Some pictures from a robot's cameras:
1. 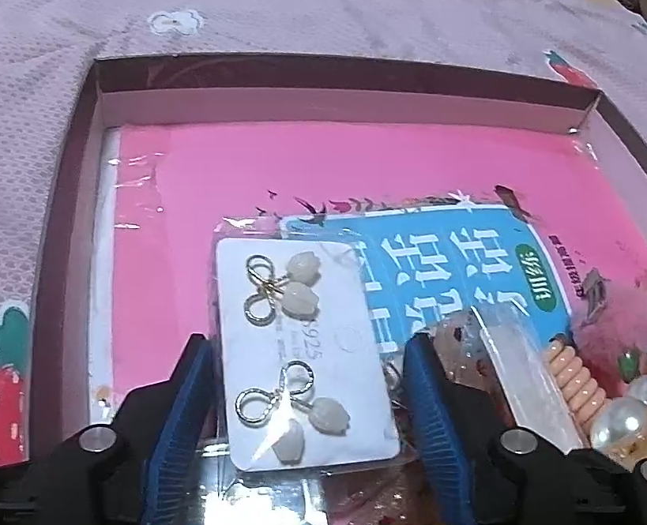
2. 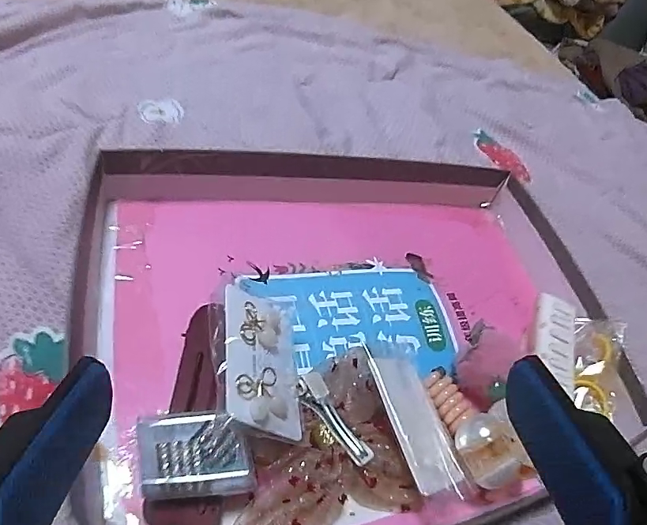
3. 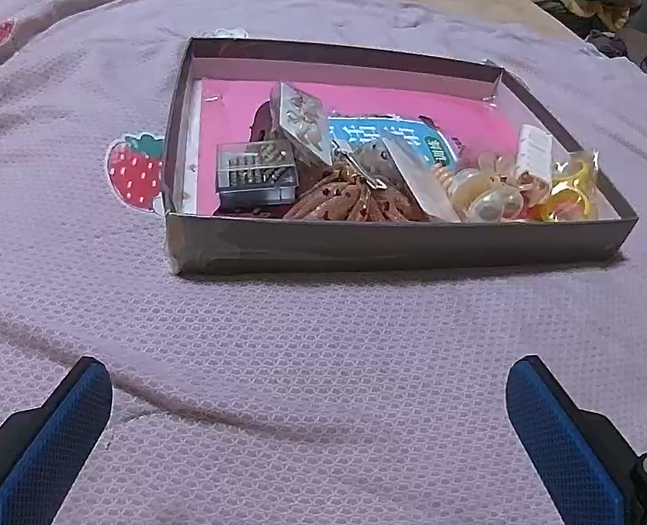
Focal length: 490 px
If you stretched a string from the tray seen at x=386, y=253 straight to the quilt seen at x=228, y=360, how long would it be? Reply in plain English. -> 0.098 m
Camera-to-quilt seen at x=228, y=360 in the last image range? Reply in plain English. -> It's about 0.206 m away.
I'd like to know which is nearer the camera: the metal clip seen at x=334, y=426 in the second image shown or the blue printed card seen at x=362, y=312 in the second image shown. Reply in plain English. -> The metal clip, it seems.
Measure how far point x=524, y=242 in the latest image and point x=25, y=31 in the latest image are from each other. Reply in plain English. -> Best guess: 0.485 m.
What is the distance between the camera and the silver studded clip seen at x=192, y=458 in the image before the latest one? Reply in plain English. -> Its depth is about 0.168 m.
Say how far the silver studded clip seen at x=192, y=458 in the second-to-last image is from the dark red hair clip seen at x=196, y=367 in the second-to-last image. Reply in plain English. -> It's about 0.050 m.
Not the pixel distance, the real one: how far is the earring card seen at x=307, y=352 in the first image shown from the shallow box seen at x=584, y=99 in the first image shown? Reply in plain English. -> Roughly 0.265 m.
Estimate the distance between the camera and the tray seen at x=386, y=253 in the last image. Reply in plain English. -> The tray seen at x=386, y=253 in the last image sits about 0.250 m away.
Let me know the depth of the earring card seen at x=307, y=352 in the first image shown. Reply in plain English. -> Maybe 0.114 m.
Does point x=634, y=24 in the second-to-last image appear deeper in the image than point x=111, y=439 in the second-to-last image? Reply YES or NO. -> YES
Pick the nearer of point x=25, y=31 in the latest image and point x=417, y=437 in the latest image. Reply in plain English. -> Point x=417, y=437 in the latest image sits closer.
